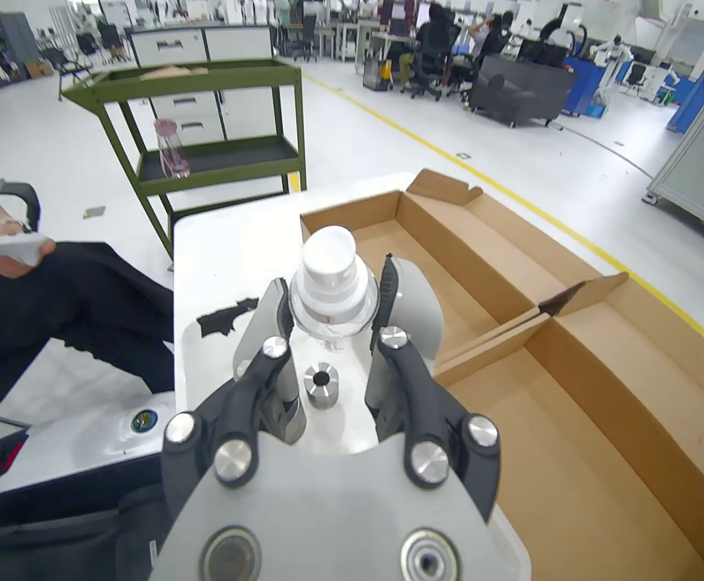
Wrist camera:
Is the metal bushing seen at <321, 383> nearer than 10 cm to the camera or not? No
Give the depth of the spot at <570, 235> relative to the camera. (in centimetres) Approx. 151.5 cm
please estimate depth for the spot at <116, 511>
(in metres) Approx. 0.480 m
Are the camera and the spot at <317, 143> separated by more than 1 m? Yes
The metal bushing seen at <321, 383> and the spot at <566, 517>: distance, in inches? Approx. 11.1 in
